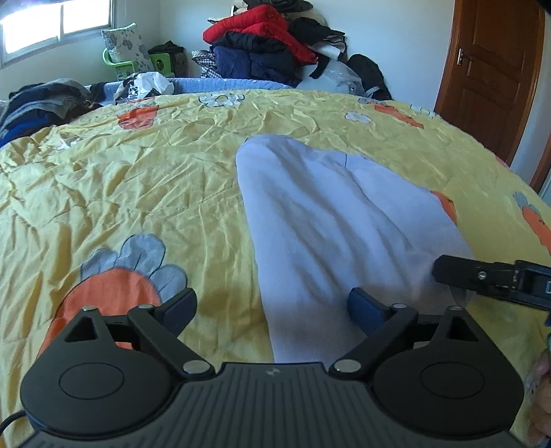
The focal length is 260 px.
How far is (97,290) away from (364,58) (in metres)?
2.05

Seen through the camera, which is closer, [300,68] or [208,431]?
[208,431]

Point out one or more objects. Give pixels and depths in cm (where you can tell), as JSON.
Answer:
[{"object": "pale lilac garment", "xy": [327, 224], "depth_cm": 20.0}, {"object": "wooden door", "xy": [492, 75]}, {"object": "green basket", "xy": [127, 65], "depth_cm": 140.4}, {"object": "red jacket", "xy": [255, 31], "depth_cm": 110.9}, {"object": "yellow quilt", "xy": [137, 179], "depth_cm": 26.3}]

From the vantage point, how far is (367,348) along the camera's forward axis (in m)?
0.07

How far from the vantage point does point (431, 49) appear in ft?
4.29

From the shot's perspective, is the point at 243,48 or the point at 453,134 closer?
the point at 453,134

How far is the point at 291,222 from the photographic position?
191mm

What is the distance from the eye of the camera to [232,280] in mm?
178

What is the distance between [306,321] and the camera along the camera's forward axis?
14.3cm

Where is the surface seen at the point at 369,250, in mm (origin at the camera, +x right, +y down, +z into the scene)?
(72, 16, 182)

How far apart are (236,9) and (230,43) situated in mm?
549

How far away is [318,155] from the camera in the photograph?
0.901 feet

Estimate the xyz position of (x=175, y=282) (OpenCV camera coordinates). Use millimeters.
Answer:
(-69, 37, 171)

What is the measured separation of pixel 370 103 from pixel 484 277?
1.984ft

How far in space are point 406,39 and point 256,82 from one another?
1.63 m

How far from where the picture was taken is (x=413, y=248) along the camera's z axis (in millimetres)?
180

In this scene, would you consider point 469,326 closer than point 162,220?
Yes

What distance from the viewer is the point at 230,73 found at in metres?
1.22
